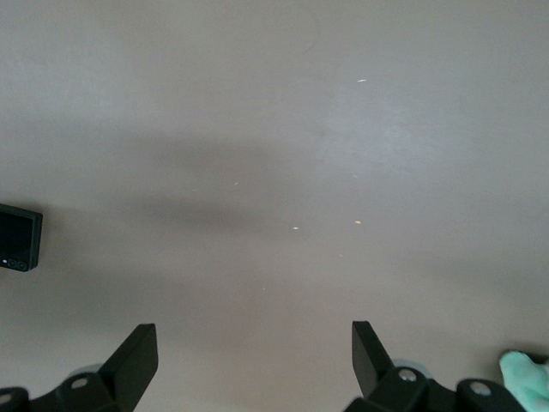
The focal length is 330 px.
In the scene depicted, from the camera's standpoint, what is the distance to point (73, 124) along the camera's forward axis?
419mm

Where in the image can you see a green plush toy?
(525, 373)

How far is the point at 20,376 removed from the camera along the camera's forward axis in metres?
0.496

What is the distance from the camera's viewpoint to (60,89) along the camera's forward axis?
1.347 feet

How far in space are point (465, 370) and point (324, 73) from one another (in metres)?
0.456

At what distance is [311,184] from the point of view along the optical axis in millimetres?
425

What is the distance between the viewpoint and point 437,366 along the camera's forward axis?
18.61 inches

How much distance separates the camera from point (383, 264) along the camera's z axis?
0.445 metres

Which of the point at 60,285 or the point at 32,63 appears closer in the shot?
the point at 32,63

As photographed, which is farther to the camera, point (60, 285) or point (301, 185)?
point (60, 285)

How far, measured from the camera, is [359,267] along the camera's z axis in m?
0.446

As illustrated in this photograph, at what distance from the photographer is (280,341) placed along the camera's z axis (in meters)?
0.472

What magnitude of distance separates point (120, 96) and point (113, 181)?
108 mm

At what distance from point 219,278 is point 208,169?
149 mm

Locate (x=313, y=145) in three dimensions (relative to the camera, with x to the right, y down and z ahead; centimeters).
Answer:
(4.6, -7.7, 41.5)

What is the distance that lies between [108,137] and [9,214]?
0.166 metres

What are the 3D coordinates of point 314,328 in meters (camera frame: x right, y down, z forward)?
(0.053, 0.170, 0.467)

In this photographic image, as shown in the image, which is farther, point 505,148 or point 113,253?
point 113,253

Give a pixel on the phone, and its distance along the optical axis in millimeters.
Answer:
[18,237], 436 millimeters
